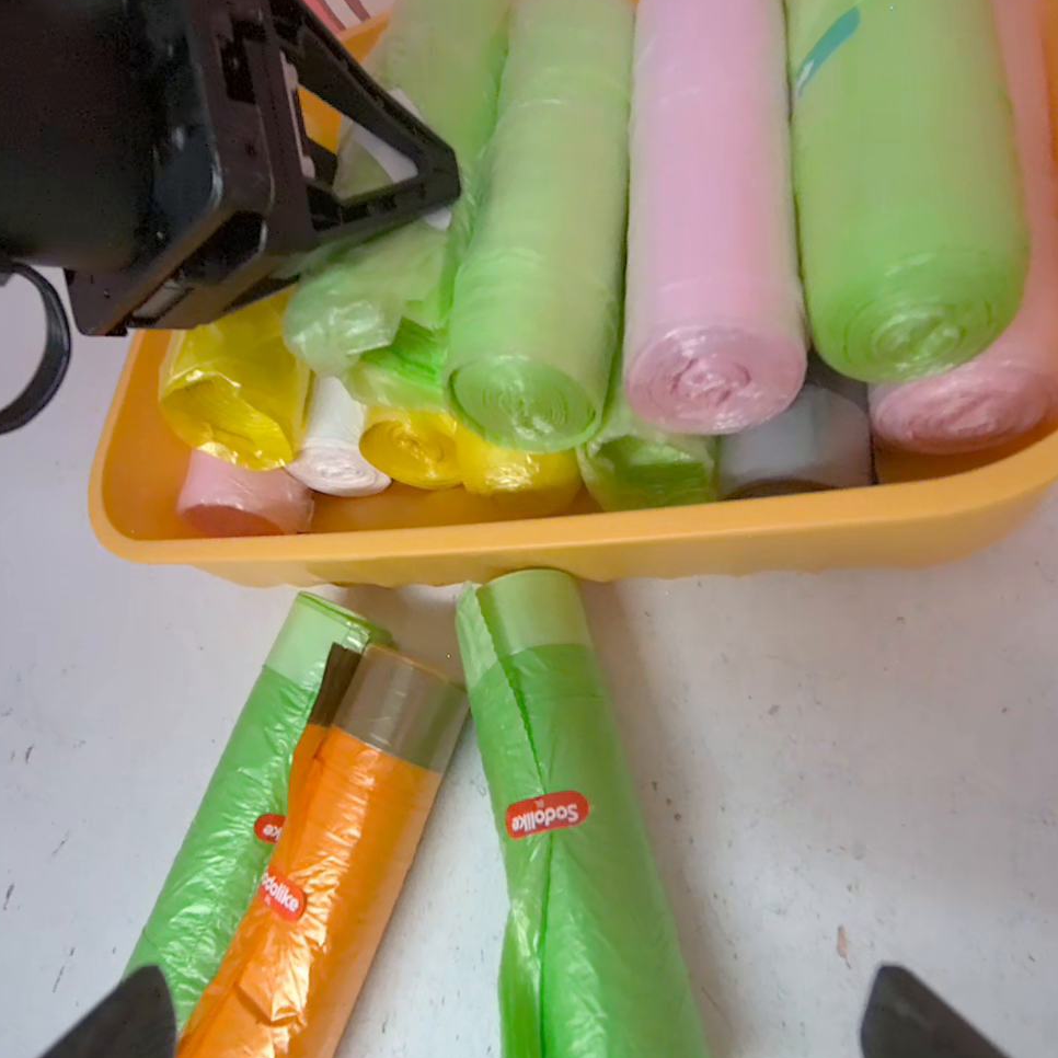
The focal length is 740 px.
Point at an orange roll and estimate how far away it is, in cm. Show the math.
Location: (277, 1003)
Edge pixels: (261, 885), (381, 934)
Apparent size = √((381 − 261)² + (934 − 885)²) = 130 px
Actual size ≈ 4.2 cm
Distance from the camera = focal length × actual size ÷ apparent size = 740 × 4.2 ÷ 130 = 23.9 cm
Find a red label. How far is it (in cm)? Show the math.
Location: (554, 812)
Edge pixels: (506, 823), (589, 803)
Apparent size = √((589 − 506)² + (823 − 803)²) = 85 px
Actual size ≈ 2.4 cm
Distance from the camera = focal length × actual size ÷ apparent size = 740 × 2.4 ÷ 85 = 20.9 cm
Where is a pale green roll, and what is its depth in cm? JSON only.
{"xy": [540, 282], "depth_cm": 20.7}
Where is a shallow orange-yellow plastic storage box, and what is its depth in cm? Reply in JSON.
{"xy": [949, 505], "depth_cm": 15.9}
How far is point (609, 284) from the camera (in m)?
0.216
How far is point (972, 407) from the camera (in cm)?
20.4
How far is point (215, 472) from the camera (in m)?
0.313
